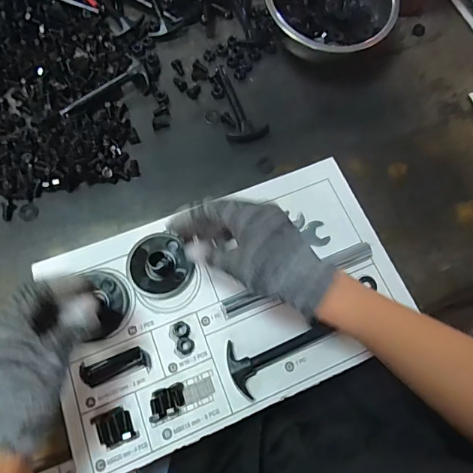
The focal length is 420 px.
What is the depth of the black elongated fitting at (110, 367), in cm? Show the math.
Opposite edges: (80, 379), (149, 356)
Real size ≈ 7.2 cm
Size in pixels = √((149 − 80)² + (379 − 356)²) = 73 px
Distance from the camera = focal length × real size / size in pixels = 420 × 7.2 / 73 = 41.4 cm
